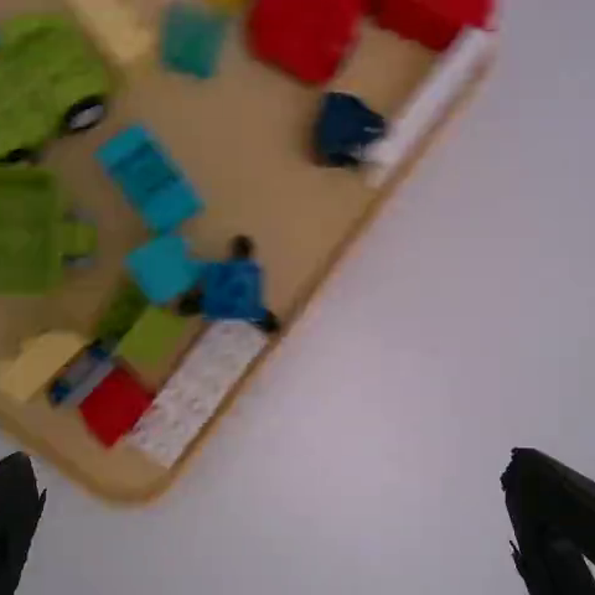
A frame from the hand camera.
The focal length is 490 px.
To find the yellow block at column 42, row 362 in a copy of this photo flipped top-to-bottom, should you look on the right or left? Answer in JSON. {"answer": "left"}
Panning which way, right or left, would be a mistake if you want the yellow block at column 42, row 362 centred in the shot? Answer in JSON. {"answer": "right"}
